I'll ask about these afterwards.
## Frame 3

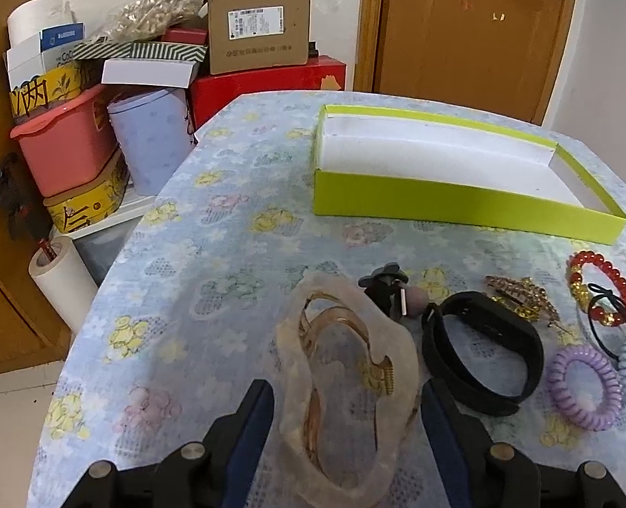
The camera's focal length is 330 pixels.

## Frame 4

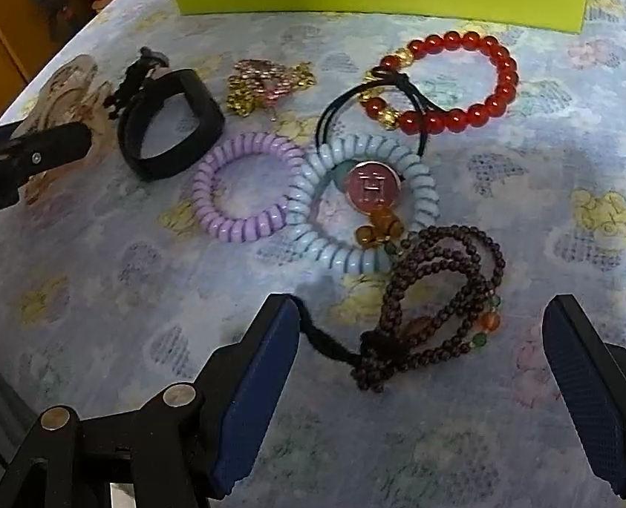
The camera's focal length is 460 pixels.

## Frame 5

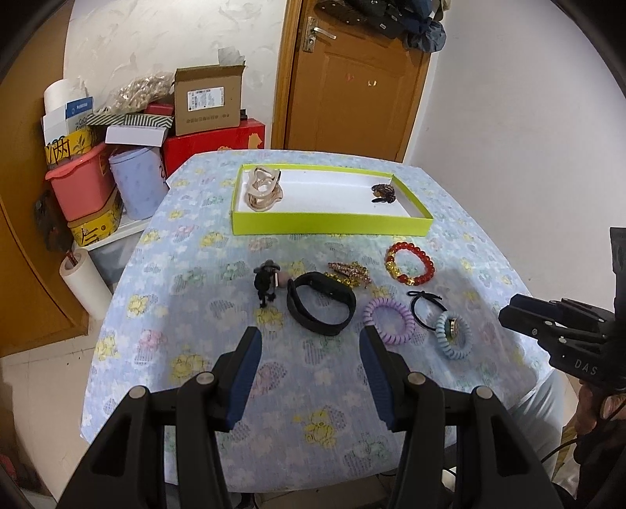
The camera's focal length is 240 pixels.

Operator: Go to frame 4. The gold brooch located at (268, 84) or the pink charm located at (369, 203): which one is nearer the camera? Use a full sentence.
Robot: When the gold brooch located at (268, 84) and the pink charm located at (369, 203) are compared by distance to the camera, the closer is the pink charm.
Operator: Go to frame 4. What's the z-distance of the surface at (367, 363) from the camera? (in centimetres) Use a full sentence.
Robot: Relative to the camera, the surface at (367, 363) sits at a depth of 12.6 cm.
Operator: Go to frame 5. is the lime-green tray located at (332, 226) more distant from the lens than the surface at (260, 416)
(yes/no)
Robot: yes
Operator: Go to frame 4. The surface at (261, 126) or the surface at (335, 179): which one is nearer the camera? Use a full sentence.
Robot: Of the surface at (335, 179) and the surface at (261, 126), the one nearer the lens is the surface at (335, 179).
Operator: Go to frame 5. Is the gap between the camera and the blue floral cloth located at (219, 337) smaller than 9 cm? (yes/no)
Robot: no
